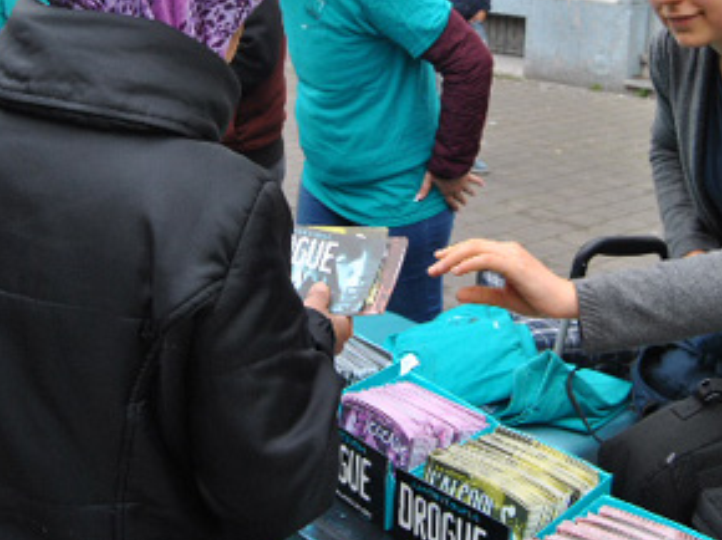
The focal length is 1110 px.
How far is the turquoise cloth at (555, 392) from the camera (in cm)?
216.0
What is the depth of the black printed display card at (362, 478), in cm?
191.4
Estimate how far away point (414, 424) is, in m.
1.926
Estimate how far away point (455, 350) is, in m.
2.330
